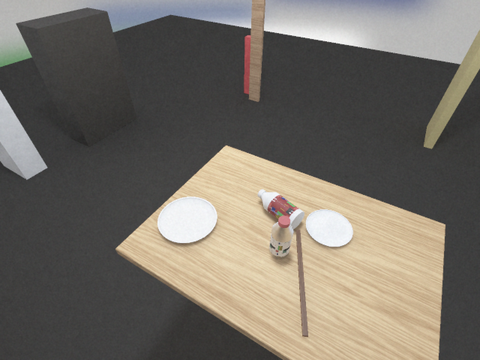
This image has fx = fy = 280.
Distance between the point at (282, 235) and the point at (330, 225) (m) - 0.23 meters
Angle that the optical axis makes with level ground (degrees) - 43 degrees
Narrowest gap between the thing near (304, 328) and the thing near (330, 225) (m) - 0.02 meters
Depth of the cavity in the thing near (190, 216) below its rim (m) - 0.01 meters
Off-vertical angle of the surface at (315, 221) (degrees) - 88 degrees
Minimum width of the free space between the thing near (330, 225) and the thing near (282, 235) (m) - 0.08 meters
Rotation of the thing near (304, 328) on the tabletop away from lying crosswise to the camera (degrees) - 84 degrees
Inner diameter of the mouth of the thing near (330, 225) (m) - 0.14 meters
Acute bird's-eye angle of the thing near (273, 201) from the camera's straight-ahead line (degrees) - 42 degrees
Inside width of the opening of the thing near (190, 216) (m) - 0.17 meters
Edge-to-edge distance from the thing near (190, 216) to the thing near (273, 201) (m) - 0.14 meters
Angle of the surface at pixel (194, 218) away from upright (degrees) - 90 degrees
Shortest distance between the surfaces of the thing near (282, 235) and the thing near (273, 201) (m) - 0.04 meters
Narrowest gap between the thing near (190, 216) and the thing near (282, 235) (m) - 0.17 meters
